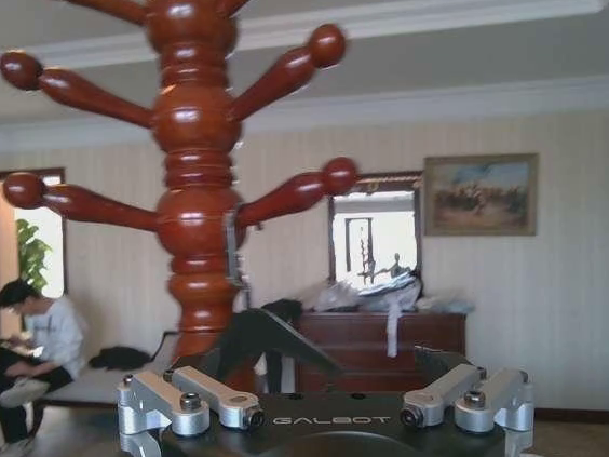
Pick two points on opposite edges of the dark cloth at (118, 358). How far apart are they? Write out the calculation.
Actual span ≈ 50.2 cm
Edges: (91, 358), (150, 358)
Apparent span = 150 - 91 = 59 px
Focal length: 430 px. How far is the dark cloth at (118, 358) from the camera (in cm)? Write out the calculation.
Depth = focal length × actual span / apparent span = 430 × 50.2 / 59 = 365.9 cm
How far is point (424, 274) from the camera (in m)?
3.336
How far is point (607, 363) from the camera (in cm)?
313.1
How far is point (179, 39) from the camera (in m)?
0.364
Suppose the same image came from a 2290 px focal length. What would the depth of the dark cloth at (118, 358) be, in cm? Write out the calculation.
Depth = focal length × actual span / apparent span = 2290 × 50.2 / 59 = 1948.4 cm
